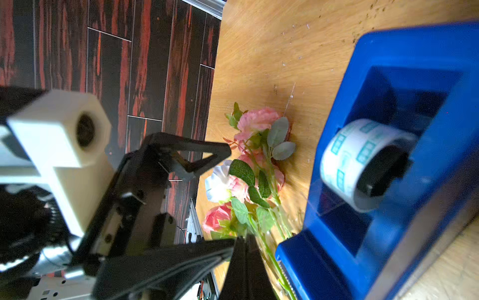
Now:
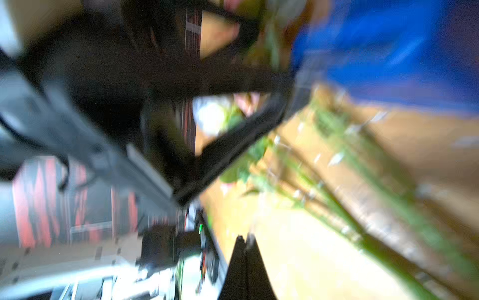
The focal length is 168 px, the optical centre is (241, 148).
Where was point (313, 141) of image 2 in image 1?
hidden
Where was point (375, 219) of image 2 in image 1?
out of view
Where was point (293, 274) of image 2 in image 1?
out of view
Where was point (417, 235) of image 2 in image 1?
out of view
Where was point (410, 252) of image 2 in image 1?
out of view
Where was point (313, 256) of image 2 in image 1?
out of view
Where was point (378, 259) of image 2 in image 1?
out of view
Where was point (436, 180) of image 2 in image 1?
out of view
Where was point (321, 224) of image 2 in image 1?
out of view
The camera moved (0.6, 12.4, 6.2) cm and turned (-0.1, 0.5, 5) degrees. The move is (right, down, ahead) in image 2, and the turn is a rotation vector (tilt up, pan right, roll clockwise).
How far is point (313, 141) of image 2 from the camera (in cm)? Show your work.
Match in image 1: hidden, so can't triangulate
Estimated depth ≈ 13.8 cm
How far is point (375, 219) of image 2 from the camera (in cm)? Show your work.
Match in image 1: out of view, so can't triangulate
Estimated depth ≈ 9.8 cm
